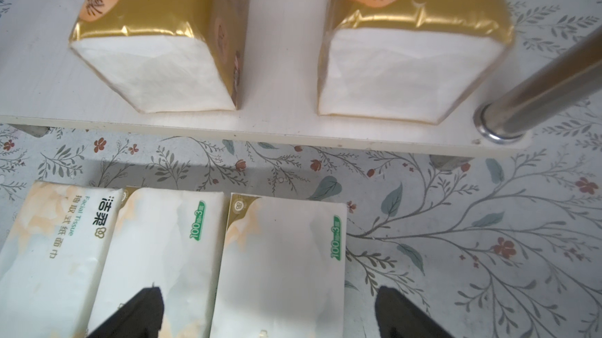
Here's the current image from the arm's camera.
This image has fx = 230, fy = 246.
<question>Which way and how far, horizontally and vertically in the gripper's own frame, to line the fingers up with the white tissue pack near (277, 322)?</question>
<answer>Aligning the claw with the white tissue pack near (277, 322) in the gripper's frame takes 5mm to the right and 56mm down.</answer>
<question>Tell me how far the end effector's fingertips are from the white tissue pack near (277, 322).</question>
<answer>From the end effector fingertips to the white tissue pack near (277, 322) it is 63mm.</answer>
